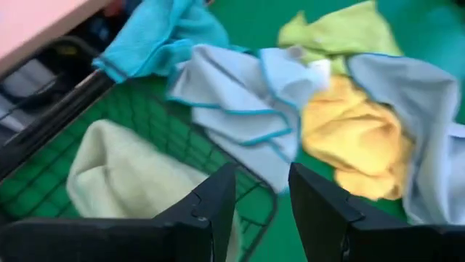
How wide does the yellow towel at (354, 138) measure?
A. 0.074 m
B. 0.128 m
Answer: B.
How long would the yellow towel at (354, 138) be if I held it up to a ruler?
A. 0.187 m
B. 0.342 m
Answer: A.
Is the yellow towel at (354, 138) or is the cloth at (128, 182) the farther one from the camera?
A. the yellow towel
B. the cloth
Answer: A.
